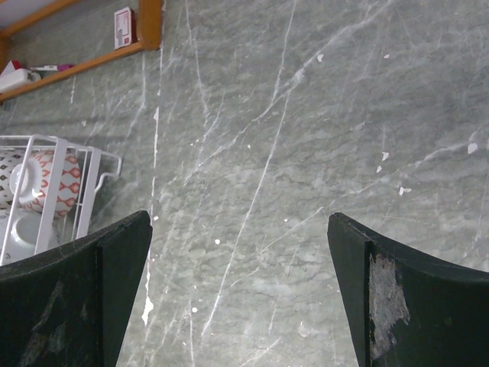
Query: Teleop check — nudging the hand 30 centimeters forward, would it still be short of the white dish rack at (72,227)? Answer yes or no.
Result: no
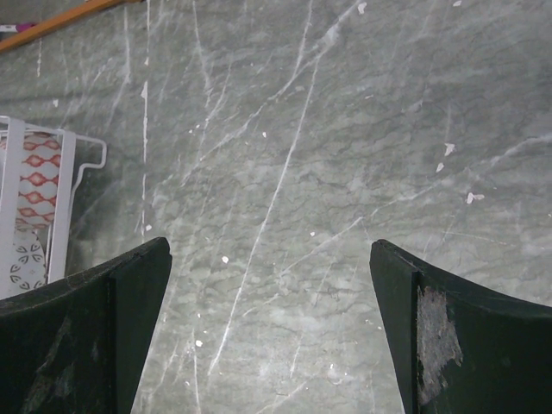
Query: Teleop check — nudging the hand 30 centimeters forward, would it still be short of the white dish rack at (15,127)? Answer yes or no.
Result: no
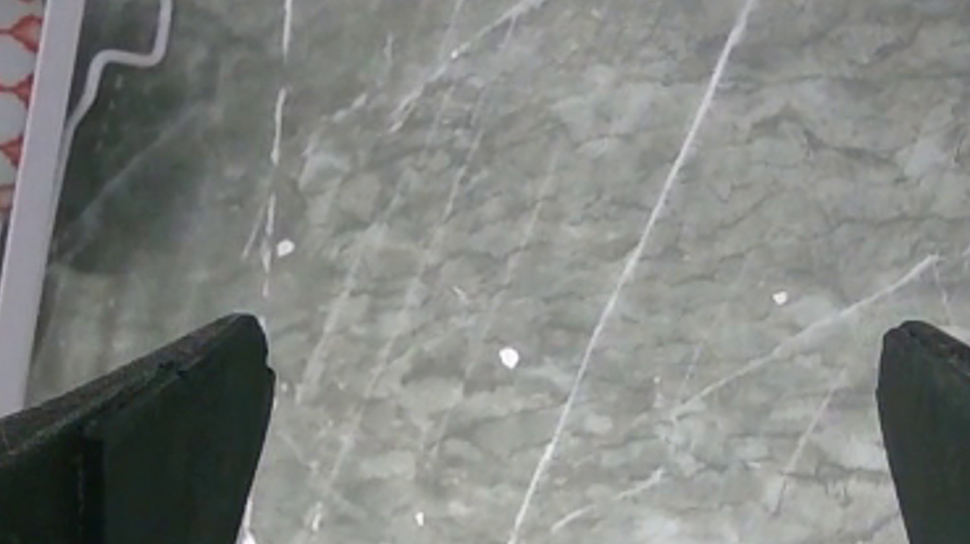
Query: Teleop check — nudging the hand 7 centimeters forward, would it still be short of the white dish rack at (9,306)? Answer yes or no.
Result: yes
